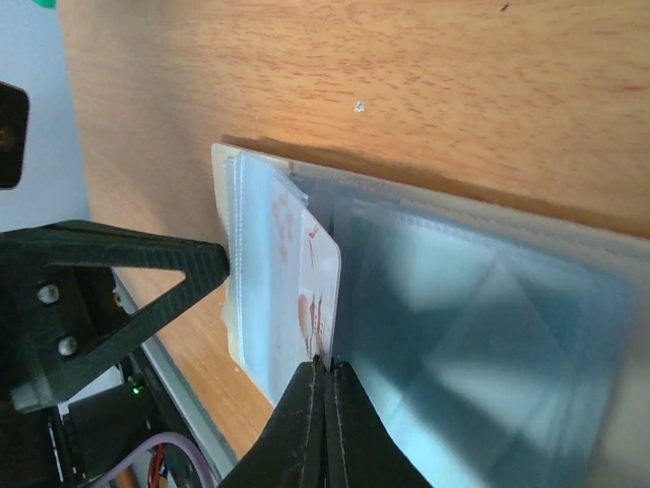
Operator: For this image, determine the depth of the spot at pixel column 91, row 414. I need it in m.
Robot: 0.312
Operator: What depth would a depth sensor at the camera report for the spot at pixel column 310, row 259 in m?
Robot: 0.105
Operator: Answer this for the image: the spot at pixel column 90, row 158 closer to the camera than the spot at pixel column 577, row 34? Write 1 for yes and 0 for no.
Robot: 0
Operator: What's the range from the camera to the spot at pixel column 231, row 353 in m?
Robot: 0.189
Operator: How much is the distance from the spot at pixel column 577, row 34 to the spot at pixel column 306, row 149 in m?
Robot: 0.076
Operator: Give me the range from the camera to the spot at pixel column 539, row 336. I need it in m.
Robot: 0.074
